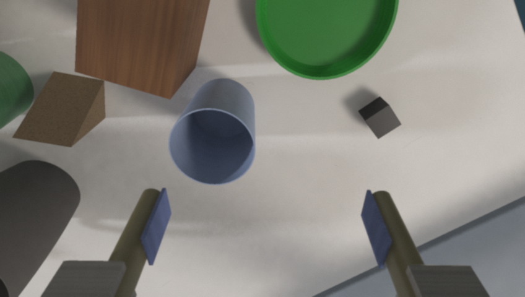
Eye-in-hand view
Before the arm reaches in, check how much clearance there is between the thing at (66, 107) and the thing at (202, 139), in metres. 0.086 m
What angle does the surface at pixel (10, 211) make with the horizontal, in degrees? 87°
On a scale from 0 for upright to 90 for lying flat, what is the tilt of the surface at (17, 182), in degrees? 6°
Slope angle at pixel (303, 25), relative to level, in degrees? 0°
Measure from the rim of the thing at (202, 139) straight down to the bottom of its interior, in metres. 0.084 m
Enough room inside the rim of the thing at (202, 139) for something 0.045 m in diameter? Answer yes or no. yes
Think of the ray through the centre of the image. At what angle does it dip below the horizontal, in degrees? 62°
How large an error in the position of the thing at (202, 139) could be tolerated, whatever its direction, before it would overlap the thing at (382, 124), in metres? 0.104 m
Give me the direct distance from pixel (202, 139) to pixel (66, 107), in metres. 0.122 m
